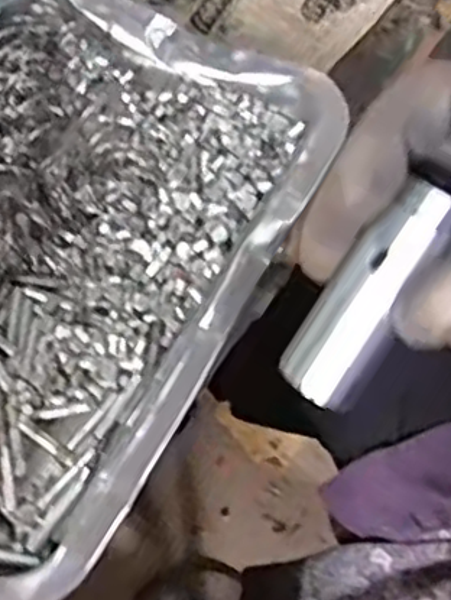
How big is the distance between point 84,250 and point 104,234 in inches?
0.43

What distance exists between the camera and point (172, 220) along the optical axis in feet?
1.175

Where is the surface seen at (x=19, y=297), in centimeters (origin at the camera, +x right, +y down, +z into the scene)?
(-8.7, -0.1, 35.0)

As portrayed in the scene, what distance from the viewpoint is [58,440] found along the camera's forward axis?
12.49 inches

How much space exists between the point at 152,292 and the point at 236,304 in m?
0.040

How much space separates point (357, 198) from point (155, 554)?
2.283 feet

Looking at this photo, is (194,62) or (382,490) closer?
(194,62)

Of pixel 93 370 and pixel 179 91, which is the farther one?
pixel 179 91

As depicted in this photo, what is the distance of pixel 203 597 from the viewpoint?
2.800 feet

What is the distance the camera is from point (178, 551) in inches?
34.43

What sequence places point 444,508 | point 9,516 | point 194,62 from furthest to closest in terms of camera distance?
1. point 444,508
2. point 194,62
3. point 9,516

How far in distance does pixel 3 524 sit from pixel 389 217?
0.170m

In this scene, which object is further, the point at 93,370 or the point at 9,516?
the point at 93,370

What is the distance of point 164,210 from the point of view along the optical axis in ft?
1.183

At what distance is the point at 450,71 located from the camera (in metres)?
0.242

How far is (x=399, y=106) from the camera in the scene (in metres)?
0.239

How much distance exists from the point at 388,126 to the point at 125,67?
0.640 ft

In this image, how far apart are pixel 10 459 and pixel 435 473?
0.239 m

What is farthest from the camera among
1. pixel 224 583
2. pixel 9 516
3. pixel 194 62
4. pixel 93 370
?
pixel 224 583

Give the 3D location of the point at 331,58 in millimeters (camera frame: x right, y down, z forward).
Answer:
(51, -118, 415)

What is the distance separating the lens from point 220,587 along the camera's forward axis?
0.857m

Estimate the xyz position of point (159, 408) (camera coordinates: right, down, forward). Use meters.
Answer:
(-0.024, 0.039, 0.307)

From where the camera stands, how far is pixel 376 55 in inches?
16.44
